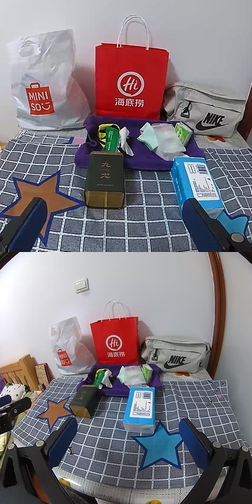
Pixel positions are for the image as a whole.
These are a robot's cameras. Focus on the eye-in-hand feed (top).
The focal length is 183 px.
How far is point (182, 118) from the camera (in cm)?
61.3
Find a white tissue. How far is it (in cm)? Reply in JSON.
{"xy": [125, 137], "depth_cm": 51.2}
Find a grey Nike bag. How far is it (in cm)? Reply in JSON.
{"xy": [205, 110], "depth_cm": 58.3}
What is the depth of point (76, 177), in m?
0.436
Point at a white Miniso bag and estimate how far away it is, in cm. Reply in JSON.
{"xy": [43, 83], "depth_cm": 46.0}
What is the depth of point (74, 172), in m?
0.446
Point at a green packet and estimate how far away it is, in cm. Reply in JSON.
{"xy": [183, 132], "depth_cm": 51.8}
